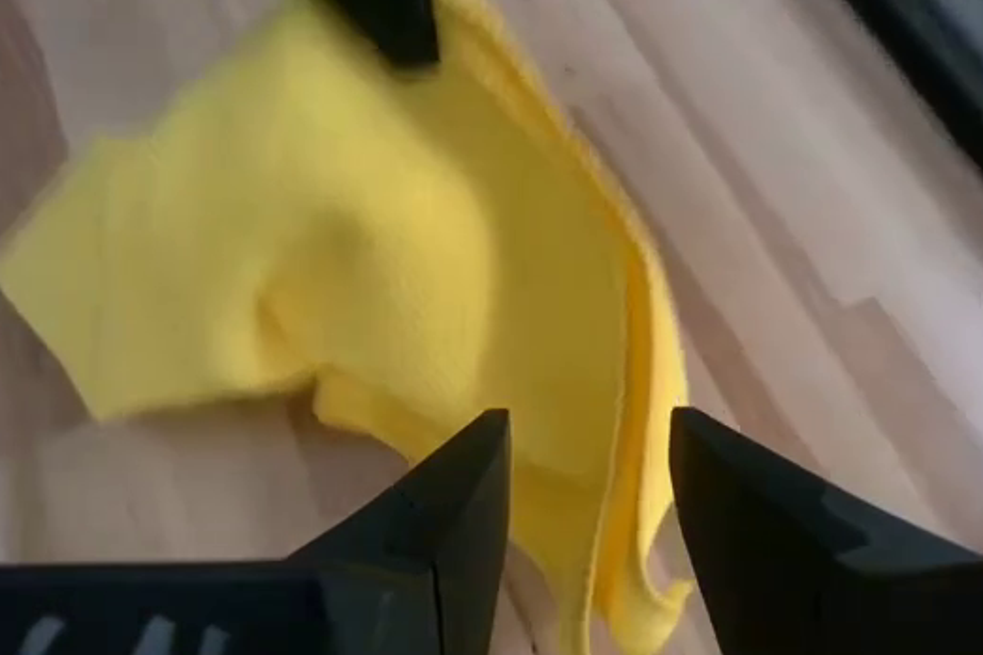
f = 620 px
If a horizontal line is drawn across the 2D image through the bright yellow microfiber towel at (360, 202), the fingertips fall below it.
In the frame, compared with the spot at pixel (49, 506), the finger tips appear higher.
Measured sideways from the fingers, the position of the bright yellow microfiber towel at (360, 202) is 5.6 centimeters to the left.
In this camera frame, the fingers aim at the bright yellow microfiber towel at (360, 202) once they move up.
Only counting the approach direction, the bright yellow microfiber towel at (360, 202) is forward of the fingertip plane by 6.0 centimeters.
